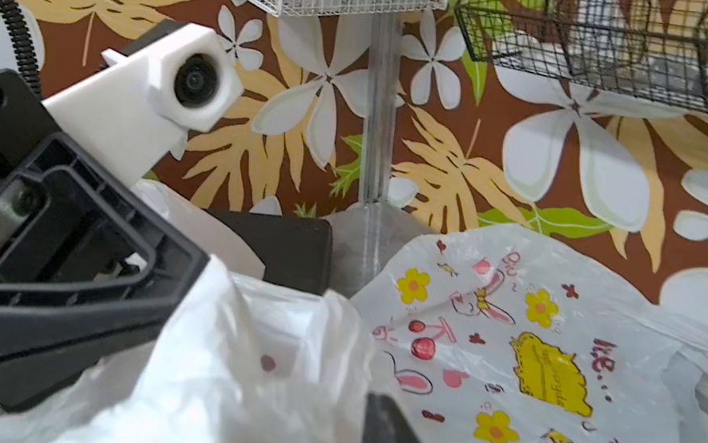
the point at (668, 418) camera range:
0.529 m.
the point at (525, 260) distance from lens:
0.672 m.
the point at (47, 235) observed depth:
0.151 m.
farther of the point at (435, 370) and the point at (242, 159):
The point at (242, 159).
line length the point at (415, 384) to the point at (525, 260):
0.206 m.
